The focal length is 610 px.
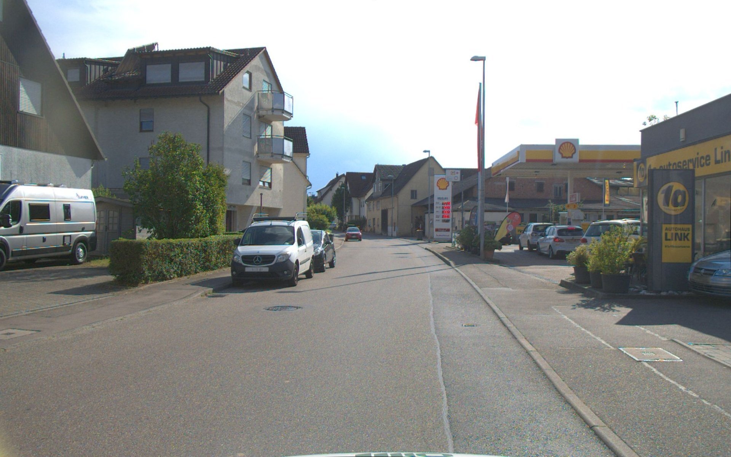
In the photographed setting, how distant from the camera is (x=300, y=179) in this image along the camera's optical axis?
55.0 metres

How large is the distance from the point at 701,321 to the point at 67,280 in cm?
1472

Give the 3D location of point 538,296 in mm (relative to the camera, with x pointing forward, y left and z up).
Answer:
(13580, -3702, -1512)

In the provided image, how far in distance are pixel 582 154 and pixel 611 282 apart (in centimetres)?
1964

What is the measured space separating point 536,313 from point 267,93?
33126mm

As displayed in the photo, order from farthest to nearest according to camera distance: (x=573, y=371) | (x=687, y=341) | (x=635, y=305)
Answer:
(x=635, y=305)
(x=687, y=341)
(x=573, y=371)

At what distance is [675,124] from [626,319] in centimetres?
901

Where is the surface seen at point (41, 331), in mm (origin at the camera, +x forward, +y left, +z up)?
(9130, 4901, -1510)

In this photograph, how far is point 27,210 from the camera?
1853 cm

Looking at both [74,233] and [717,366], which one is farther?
[74,233]

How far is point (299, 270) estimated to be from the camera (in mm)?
17304

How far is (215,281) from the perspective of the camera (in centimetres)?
1735

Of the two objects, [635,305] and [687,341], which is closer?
[687,341]

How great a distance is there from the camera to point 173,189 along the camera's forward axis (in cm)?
2063

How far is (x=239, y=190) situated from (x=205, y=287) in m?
22.4

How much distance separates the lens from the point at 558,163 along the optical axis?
31763 millimetres

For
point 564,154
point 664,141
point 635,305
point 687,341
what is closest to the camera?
point 687,341

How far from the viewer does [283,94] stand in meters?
39.6

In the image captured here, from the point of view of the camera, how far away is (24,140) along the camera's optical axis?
22187 mm

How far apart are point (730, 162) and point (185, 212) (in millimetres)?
15980

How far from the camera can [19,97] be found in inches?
861

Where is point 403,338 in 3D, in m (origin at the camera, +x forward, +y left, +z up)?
(8.68, -0.46, -1.53)

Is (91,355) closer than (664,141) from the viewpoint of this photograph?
Yes
